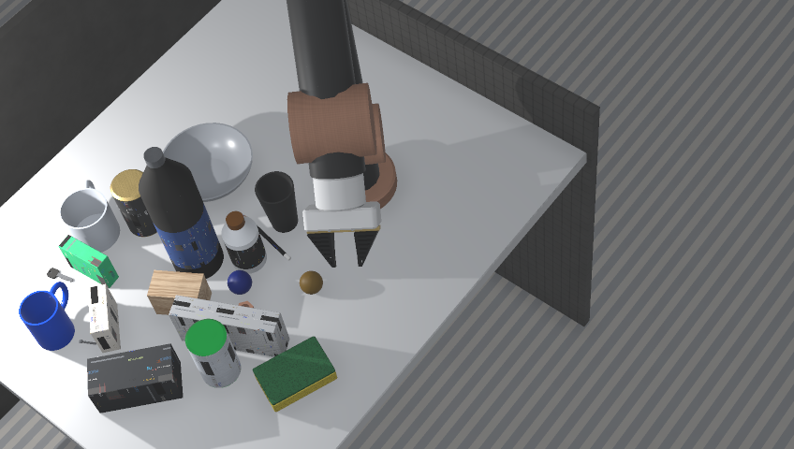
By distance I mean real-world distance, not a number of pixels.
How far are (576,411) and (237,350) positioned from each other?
0.88 m

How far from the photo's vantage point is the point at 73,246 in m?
2.23

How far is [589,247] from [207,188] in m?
0.76

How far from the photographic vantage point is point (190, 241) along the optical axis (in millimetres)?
2154

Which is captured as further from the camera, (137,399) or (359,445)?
(359,445)

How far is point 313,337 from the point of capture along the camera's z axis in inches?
84.07

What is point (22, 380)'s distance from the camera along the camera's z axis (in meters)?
2.18

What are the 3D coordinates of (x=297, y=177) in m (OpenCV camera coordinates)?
(-0.178, -0.085, 2.351)

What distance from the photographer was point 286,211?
2.23 metres

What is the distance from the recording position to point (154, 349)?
2.11 m

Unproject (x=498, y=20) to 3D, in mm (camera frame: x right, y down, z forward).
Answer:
(258, -520, 3341)

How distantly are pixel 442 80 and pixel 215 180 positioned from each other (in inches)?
17.98

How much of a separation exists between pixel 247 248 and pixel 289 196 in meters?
0.11

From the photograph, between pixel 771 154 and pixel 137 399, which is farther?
pixel 771 154

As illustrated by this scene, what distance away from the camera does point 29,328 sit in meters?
2.15

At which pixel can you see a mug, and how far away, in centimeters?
(48, 317), 223.3 centimeters

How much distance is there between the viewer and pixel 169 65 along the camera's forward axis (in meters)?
2.52

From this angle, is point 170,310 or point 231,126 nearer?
point 170,310
